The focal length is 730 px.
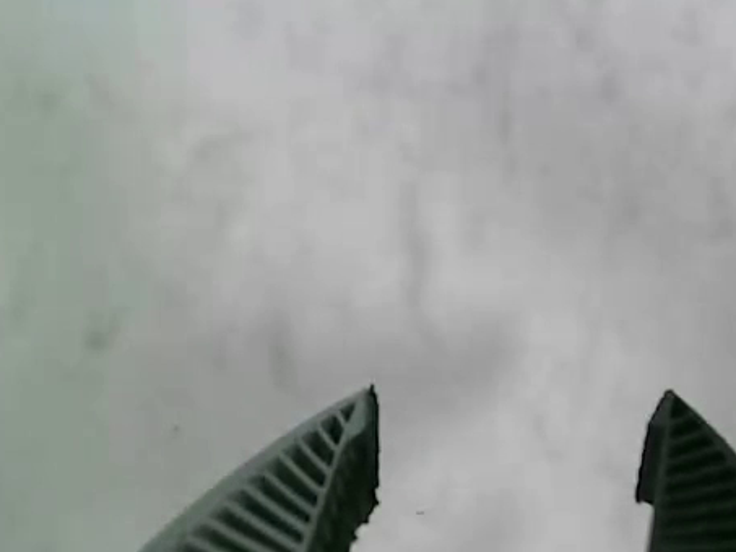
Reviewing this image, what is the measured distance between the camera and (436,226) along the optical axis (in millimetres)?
173

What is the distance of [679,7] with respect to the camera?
0.549 feet

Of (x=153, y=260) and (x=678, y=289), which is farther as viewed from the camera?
(x=153, y=260)

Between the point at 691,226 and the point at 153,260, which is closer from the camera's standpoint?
the point at 691,226

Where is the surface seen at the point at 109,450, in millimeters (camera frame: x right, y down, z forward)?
(-62, 42, 182)

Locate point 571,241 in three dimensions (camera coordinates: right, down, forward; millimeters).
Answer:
(47, -8, 167)

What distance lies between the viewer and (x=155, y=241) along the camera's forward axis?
187mm

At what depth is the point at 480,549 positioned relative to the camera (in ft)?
0.531

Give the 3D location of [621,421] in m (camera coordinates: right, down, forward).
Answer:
(0.056, 0.032, 0.160)

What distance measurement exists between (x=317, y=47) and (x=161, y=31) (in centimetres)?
4.1

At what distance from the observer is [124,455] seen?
0.594 feet

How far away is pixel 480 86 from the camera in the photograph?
175mm

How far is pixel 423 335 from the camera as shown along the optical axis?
17.1cm

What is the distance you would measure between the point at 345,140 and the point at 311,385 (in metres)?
0.060

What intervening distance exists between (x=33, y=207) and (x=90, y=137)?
0.023 m

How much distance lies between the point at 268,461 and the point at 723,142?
0.406 ft

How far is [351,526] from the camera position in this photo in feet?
0.353

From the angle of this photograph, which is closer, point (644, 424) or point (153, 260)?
point (644, 424)

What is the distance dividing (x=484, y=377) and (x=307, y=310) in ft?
0.147

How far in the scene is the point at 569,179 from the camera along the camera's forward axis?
6.63 inches

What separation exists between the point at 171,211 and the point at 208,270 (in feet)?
0.059
